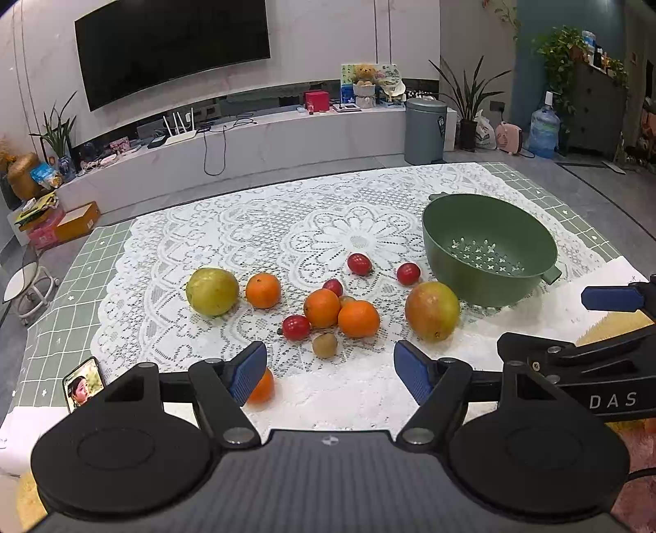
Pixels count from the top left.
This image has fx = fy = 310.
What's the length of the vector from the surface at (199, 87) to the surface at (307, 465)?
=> 2.067 meters.
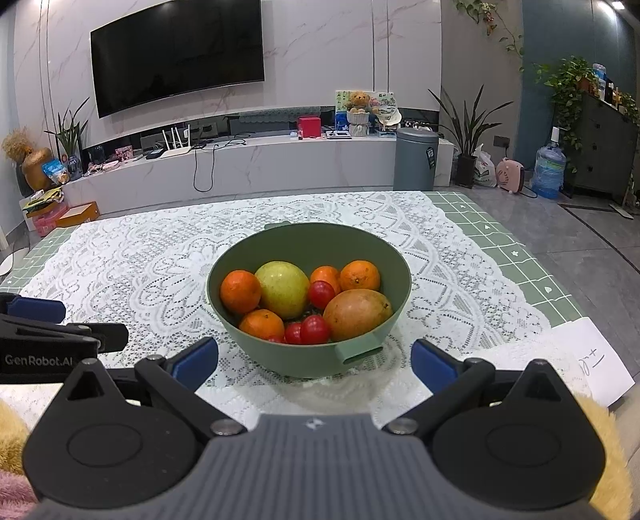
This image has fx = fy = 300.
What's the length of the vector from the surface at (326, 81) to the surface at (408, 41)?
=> 0.648 meters.
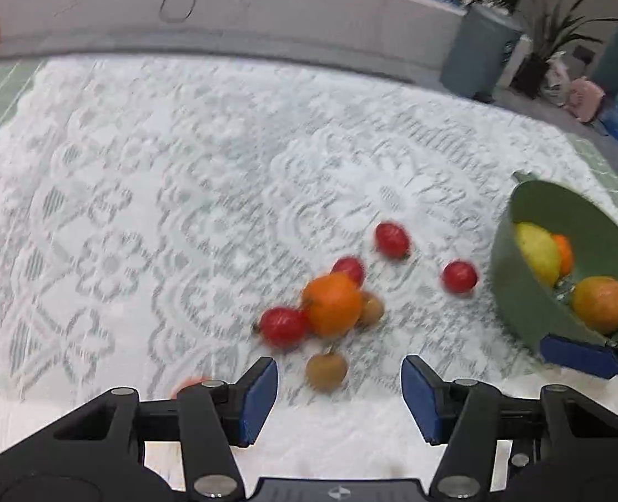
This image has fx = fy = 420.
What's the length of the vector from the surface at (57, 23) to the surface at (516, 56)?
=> 2.108 meters.
